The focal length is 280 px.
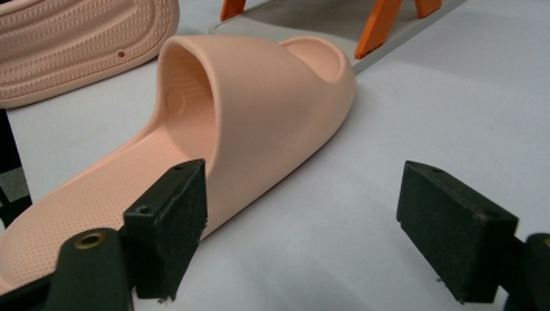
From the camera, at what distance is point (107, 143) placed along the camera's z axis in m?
0.25

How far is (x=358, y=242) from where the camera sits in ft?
0.48

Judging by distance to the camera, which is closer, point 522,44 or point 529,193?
point 529,193

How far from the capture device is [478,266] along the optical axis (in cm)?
6.7

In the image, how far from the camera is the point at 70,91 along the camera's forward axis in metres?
0.35

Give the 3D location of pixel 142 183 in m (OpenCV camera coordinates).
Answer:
(-0.081, 0.017, 0.172)

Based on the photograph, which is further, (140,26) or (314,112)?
(140,26)

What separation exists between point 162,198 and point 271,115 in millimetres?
98

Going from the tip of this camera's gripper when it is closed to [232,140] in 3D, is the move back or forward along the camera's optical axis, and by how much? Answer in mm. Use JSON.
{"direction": "forward", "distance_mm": 34}

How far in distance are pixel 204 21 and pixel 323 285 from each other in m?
0.45

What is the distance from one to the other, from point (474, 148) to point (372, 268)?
106 mm

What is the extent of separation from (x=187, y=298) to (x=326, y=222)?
8.2 cm

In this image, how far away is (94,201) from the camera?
166 mm

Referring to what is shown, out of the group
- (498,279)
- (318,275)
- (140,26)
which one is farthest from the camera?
(140,26)

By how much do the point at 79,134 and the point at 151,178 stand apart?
0.15 m

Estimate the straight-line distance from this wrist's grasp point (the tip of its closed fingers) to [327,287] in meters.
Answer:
0.06

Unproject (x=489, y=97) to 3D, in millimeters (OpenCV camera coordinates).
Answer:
(159, -43, 207)

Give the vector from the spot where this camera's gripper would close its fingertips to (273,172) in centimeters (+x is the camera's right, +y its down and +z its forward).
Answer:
(-1.0, 0.4, 5.5)

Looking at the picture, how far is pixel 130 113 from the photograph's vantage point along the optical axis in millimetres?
283

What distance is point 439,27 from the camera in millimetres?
303

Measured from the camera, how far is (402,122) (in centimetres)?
20.4

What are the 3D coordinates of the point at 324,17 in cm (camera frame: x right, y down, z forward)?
(6.3, -17.5, 35.5)

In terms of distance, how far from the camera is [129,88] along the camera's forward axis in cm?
32.4

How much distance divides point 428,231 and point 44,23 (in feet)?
1.33

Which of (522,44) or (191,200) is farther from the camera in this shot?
(522,44)

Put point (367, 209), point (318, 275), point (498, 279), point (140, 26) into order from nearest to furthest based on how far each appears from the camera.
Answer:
point (498, 279), point (318, 275), point (367, 209), point (140, 26)

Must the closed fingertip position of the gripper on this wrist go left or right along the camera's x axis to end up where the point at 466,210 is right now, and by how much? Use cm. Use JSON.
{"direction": "right", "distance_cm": 3.8}
